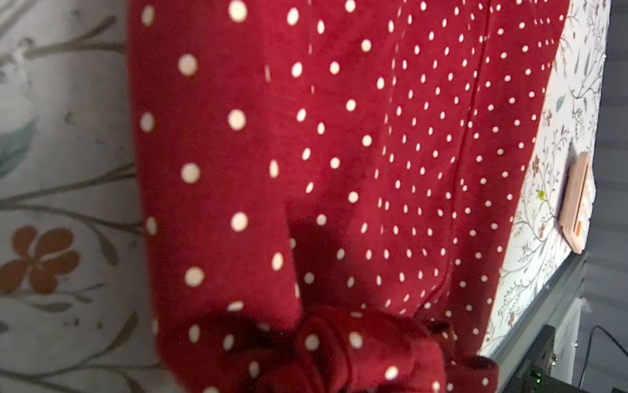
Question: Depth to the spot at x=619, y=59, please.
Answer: 53 cm.

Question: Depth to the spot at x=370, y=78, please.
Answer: 13 cm.

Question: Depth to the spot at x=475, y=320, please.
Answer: 22 cm.

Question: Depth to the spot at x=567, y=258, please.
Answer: 52 cm.

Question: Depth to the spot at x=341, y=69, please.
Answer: 13 cm.

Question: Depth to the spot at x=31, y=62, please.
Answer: 8 cm.

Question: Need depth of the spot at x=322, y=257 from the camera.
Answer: 13 cm.

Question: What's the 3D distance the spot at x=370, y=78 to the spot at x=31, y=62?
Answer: 10 cm.

